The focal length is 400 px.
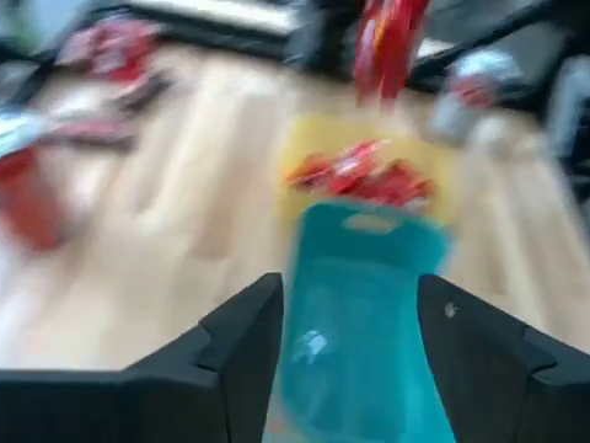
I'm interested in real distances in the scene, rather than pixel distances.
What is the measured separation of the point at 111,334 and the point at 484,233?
1.398 ft

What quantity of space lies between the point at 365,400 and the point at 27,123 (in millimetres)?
356

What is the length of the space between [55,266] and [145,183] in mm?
126

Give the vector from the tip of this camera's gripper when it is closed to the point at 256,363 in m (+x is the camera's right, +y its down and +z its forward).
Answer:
(-0.024, 0.007, -0.033)

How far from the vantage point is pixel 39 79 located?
1.729 ft

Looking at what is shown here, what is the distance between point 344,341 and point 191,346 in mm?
325

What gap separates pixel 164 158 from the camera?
0.49 metres

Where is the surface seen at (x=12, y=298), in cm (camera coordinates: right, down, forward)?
(-24.6, 6.7, 36.0)

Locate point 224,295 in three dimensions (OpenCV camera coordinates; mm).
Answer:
(-67, 72, 388)

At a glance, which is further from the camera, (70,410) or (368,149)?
(368,149)

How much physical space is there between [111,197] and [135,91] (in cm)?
16.6

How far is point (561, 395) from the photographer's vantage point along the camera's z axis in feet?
0.17

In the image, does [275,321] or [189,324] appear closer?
[275,321]

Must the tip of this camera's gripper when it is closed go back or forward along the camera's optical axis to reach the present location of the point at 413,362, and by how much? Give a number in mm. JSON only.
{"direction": "forward", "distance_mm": 256}

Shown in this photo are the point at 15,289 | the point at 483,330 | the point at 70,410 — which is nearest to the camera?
the point at 70,410

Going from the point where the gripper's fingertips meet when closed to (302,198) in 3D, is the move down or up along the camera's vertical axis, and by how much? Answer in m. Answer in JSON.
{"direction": "up", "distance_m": 0.043}

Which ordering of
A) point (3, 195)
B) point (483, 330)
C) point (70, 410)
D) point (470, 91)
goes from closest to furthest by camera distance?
point (70, 410)
point (483, 330)
point (3, 195)
point (470, 91)

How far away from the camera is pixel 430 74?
641mm

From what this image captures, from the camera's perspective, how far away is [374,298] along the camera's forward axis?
403mm

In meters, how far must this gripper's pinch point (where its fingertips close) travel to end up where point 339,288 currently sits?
0.30

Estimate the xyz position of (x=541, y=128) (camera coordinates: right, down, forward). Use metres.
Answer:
(0.418, -0.157, 0.647)

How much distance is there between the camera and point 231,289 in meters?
0.39

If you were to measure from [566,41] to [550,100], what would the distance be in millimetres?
96

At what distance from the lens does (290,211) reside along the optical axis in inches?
16.96

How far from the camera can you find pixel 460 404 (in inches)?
3.13

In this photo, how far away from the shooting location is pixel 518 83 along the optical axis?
2.226ft

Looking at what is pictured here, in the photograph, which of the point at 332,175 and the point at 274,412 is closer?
the point at 274,412
